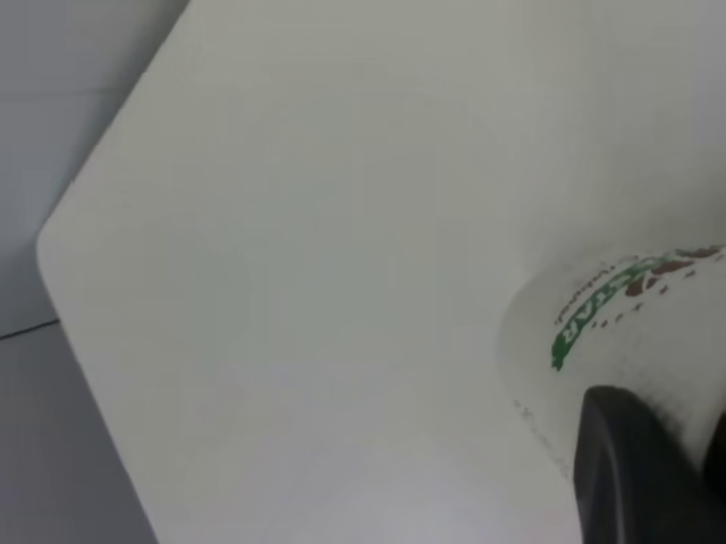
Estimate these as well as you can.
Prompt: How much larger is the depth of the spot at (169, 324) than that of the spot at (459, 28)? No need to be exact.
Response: Approx. 196 mm.

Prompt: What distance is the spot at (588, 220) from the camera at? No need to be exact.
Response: Approx. 245 mm.

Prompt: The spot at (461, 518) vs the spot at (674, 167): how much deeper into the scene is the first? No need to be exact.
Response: Approx. 106 mm.

